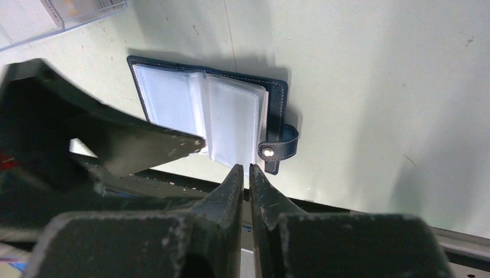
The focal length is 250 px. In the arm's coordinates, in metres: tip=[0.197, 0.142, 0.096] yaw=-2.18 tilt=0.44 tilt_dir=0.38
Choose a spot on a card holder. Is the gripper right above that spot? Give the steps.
Card holder: at (276, 149)
Going straight down, the gripper lands at: (280, 108)
Offset right in the image ≈ 0.003 m
Offset up in the image ≈ -0.032 m
Image right, in the arm's axes = (cos(yaw), sin(yaw)) = (cos(-2.18), sin(-2.18)) = (-0.572, -0.820)
Image up, in the arm's axes = (-sin(yaw), cos(yaw)) = (0.820, -0.572)
Move = offset right × image right + offset up × image up = 0.003 × (-0.572, -0.820) + (-0.032) × (0.820, -0.572) = (-0.028, 0.016) m
New position = tip + move = (0.197, 0.142) + (-0.028, 0.016) = (0.169, 0.158) m
Distance to move = √((-0.028)² + 0.016²) = 0.032 m
Lined up (within 0.02 m)? 0.032 ≥ 0.02, so no
